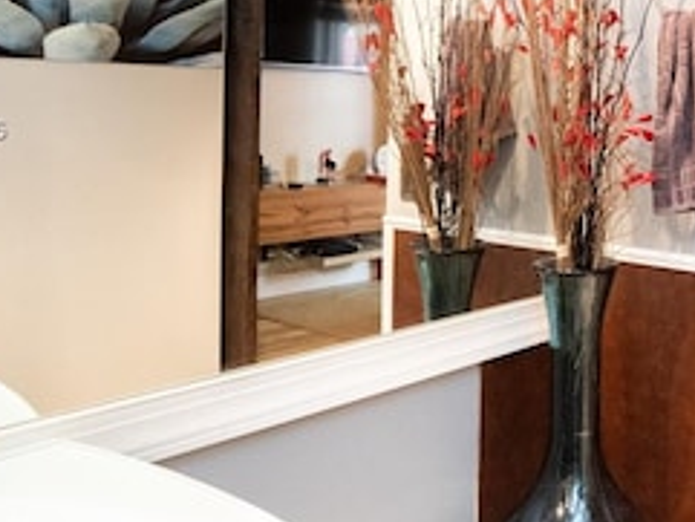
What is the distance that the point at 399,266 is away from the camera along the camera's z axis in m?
1.65

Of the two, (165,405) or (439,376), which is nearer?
(165,405)

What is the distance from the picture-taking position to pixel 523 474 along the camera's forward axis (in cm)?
185

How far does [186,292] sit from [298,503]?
1.22 feet

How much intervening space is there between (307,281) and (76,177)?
407 mm

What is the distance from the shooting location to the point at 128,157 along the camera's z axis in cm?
134

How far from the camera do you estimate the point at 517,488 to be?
1842 mm

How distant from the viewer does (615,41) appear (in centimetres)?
171

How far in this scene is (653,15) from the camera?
1714mm

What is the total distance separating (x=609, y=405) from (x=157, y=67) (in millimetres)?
1167

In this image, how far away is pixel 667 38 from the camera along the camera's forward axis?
1.62m

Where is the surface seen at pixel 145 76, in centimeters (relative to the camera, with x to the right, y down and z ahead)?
(-27, -26, 132)

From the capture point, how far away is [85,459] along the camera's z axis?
3.58 feet

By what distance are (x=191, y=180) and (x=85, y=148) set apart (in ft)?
0.55

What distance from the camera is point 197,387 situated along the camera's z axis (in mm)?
1354

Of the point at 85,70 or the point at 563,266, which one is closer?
the point at 85,70

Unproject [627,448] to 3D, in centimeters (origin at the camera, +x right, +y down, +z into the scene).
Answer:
(59, 40, 190)

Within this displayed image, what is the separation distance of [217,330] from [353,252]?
29 cm

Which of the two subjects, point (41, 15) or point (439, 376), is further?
point (439, 376)

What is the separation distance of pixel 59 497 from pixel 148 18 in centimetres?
63

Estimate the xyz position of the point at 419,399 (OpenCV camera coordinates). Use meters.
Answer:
(0.14, 0.24, 1.65)
